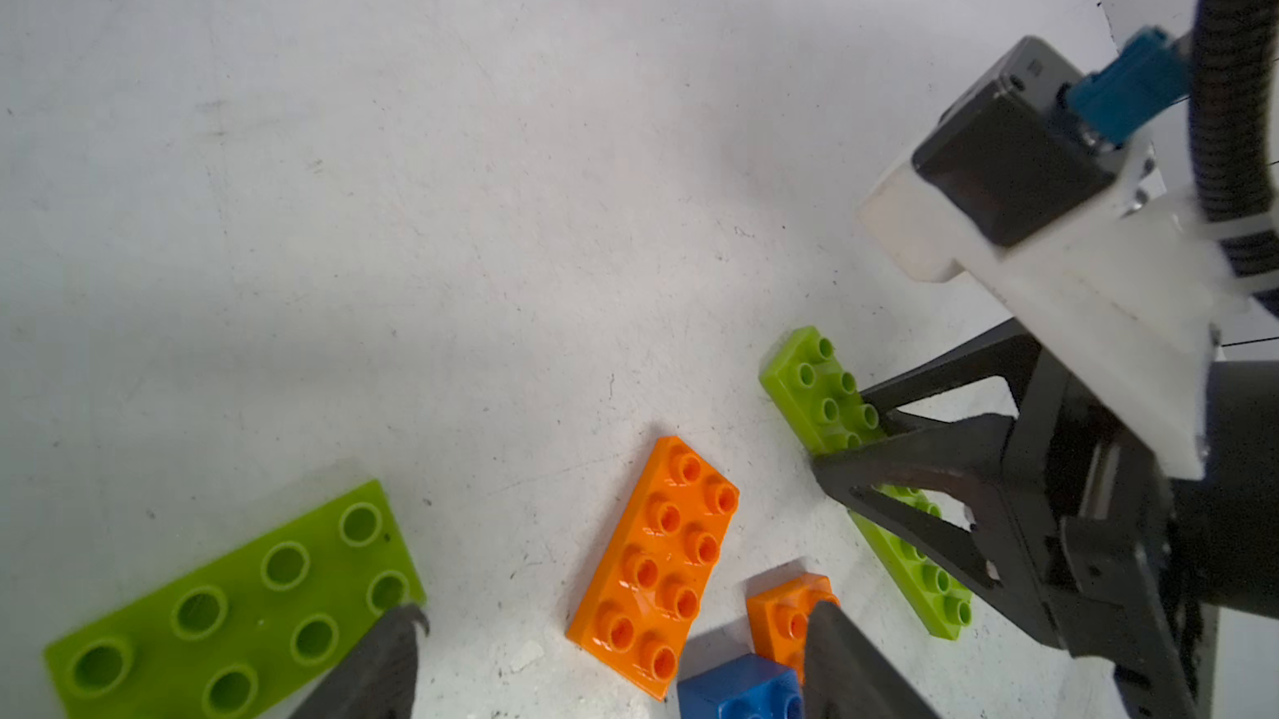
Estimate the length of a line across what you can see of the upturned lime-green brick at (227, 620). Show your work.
True span ≈ 3.0 cm
Endpoints: (200, 568), (273, 706)
Apparent span = √((273 − 200)² + (706 − 568)²) = 156 px
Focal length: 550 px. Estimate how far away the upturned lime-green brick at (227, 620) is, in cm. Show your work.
Distance = focal length × true span / apparent span = 550 × 3.0 / 156 = 10.6 cm
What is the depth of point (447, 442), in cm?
15.2
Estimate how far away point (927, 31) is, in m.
0.346
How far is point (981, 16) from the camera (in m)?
0.391
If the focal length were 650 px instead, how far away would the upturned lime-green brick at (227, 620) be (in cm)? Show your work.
Distance = focal length × true span / apparent span = 650 × 3.0 / 156 = 12.5 cm
